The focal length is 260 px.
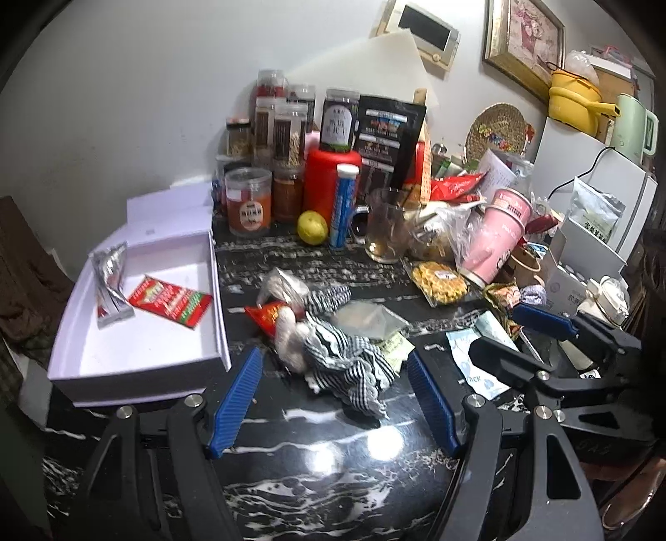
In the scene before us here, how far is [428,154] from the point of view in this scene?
0.43 m

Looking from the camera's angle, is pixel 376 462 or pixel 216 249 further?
pixel 216 249

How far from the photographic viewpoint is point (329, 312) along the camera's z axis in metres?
0.28

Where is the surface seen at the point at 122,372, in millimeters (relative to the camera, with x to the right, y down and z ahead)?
(-190, 82, 162)

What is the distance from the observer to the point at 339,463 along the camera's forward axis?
19.2 cm

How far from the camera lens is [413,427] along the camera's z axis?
225 millimetres

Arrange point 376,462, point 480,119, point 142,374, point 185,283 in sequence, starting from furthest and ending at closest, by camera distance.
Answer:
1. point 480,119
2. point 185,283
3. point 376,462
4. point 142,374

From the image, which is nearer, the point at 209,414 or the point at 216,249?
the point at 209,414

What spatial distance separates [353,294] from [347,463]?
23.1cm

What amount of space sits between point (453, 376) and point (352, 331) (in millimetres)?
147

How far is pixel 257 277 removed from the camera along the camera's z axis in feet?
1.21

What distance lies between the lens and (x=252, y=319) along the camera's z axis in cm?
30.8

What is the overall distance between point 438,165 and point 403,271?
1.359ft

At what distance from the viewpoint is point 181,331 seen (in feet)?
0.89

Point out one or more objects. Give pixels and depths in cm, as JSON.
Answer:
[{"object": "glossy black white-veined marble tabletop", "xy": [333, 453], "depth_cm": 19.8}, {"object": "striped cloth", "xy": [345, 357], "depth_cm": 23.1}]

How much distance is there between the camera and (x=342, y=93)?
0.33 metres

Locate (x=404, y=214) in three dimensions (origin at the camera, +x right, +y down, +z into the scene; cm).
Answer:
(11.0, -10.3, 36.7)

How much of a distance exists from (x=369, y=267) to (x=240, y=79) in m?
0.51
